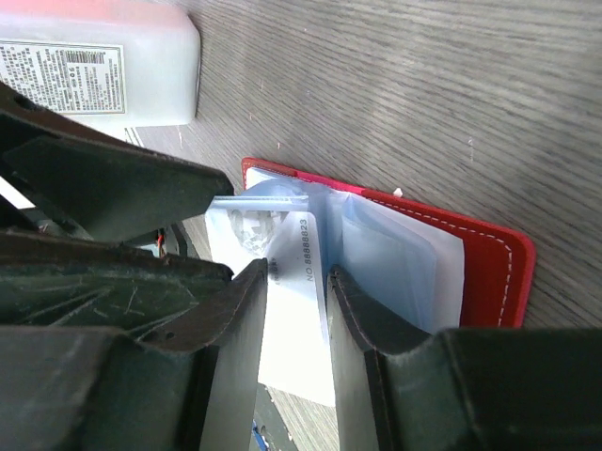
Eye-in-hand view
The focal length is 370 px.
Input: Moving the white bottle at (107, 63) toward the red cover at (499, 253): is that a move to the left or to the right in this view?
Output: right
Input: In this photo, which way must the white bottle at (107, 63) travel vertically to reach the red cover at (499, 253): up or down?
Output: down
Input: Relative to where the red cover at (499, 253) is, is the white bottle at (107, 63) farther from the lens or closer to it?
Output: farther
